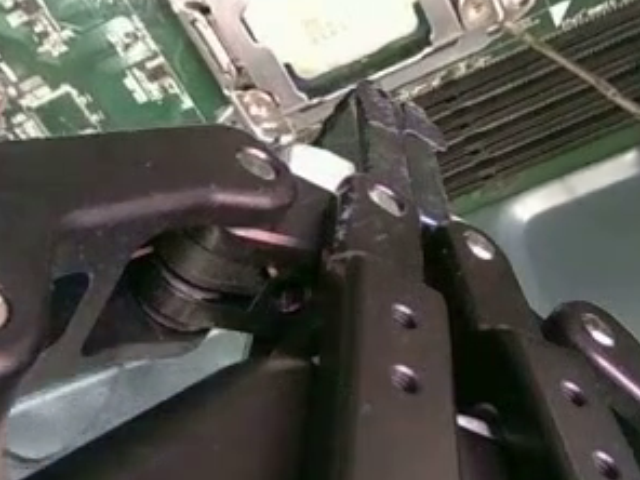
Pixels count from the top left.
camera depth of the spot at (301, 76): 24.6cm
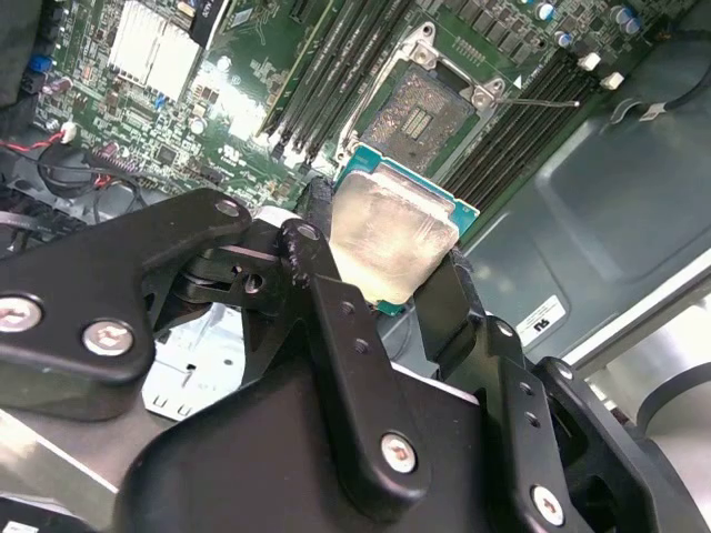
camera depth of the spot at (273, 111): 26.3cm
